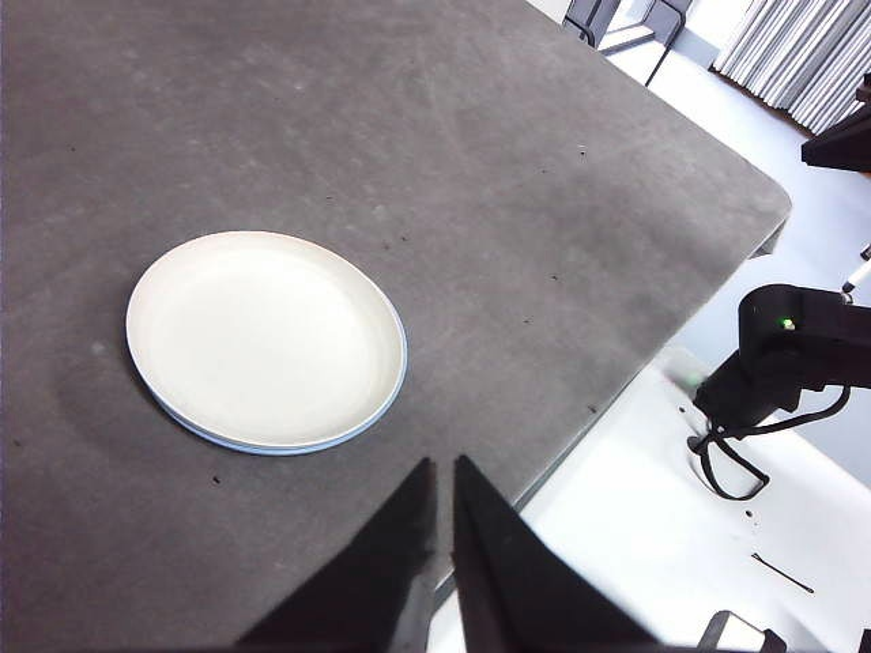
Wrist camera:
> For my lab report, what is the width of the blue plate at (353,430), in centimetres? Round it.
21 centimetres
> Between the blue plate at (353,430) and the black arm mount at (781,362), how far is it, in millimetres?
347 millimetres
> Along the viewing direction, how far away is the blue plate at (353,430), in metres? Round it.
0.46 metres
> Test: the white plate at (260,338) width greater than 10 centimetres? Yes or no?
Yes
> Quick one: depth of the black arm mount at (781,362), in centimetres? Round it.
50 centimetres
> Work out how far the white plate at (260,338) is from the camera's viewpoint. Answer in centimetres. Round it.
49 centimetres
